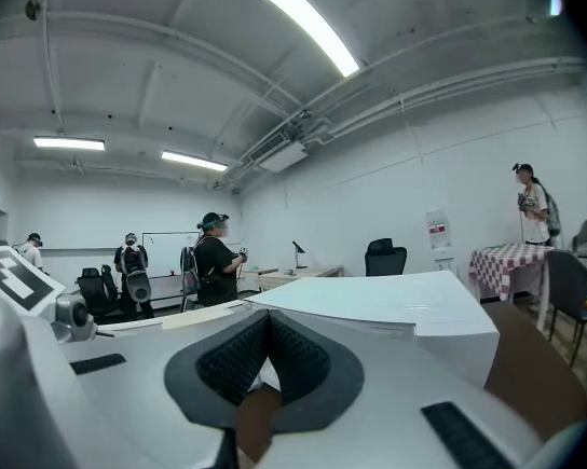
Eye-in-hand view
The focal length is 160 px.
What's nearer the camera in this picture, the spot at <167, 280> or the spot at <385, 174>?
the spot at <385, 174>
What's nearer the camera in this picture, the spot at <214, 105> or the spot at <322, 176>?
the spot at <214, 105>
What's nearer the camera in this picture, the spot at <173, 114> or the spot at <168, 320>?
the spot at <168, 320>
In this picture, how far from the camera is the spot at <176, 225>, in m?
3.15 m
